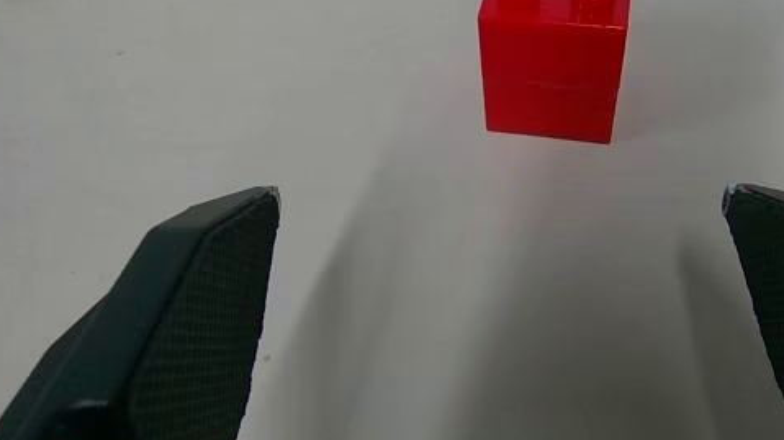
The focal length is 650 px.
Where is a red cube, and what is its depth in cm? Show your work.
Position in the image: (555, 35)
Edge pixels: (479, 22), (625, 38)
Span in the image = sqrt((625 - 479)^2 + (38 - 22)^2) = 147 px
Actual span: about 2.7 cm
Distance from the camera = focal length * actual span / span in the image = 650 * 2.7 / 147 = 11.9 cm
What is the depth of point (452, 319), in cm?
12.0
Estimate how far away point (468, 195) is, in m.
0.137
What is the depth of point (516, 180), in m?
0.138
